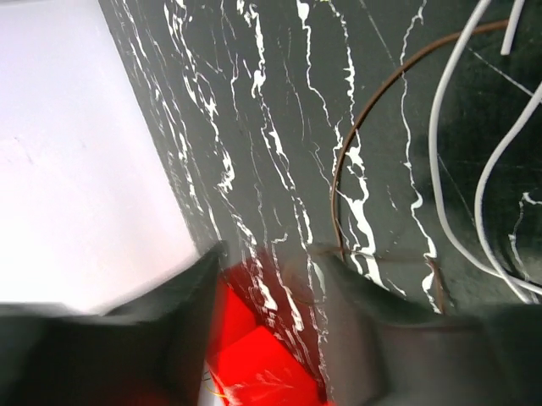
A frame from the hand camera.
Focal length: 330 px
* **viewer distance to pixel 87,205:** 51.5cm
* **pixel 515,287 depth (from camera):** 11.6cm
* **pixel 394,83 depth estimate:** 12.5cm
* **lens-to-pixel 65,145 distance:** 48.4cm
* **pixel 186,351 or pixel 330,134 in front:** Pixel 186,351
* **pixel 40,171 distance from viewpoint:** 47.2cm
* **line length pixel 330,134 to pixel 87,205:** 47.5cm
